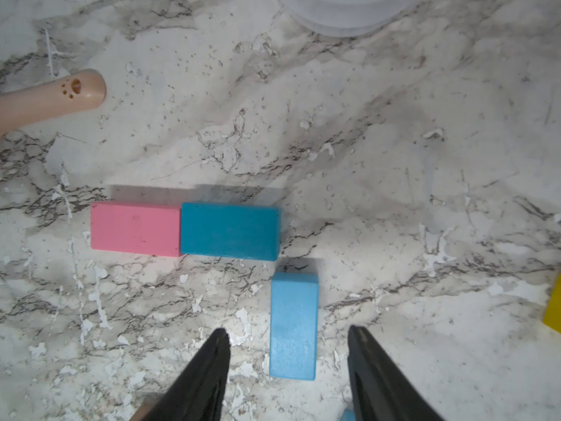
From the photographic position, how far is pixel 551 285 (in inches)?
5.33

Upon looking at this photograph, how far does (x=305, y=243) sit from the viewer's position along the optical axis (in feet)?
0.49

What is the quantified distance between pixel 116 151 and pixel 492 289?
0.25m

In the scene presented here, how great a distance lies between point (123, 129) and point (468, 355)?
26.0 cm

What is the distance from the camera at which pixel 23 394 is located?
0.19 m

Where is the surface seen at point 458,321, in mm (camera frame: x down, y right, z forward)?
(64, 109, 143)

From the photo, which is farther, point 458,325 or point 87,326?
point 87,326

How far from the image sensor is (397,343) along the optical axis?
148 mm

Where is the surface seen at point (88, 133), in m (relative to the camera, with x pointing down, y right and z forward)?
(-0.049, -0.131, 0.163)

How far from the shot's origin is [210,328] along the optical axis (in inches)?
6.40

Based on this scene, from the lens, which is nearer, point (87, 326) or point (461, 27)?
point (461, 27)

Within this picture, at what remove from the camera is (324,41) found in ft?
0.46

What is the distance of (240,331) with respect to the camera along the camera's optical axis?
6.30 inches

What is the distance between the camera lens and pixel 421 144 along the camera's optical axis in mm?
138

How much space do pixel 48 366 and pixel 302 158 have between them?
239 mm

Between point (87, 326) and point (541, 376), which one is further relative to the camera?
point (87, 326)

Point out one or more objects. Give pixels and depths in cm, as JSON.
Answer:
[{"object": "pink block", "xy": [134, 228], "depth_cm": 14.8}, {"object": "scoop", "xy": [37, 97], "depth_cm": 15.6}]

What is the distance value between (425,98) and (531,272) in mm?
114
